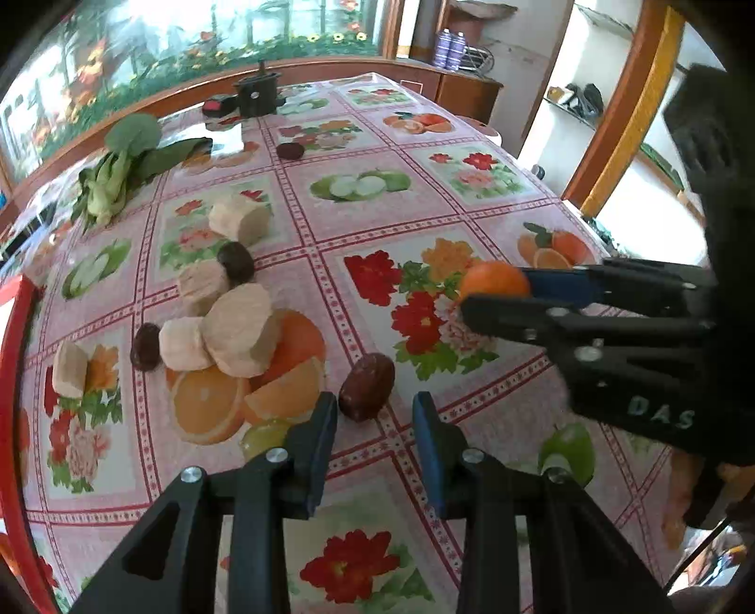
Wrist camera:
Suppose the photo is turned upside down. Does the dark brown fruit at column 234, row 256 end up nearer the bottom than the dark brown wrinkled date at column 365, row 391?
yes
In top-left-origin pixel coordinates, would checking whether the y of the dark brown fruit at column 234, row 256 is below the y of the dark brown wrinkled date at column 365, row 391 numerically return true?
yes
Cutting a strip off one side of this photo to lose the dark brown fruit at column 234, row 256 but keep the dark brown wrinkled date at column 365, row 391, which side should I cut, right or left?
left
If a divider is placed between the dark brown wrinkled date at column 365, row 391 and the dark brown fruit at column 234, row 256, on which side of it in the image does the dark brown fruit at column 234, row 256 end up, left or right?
left
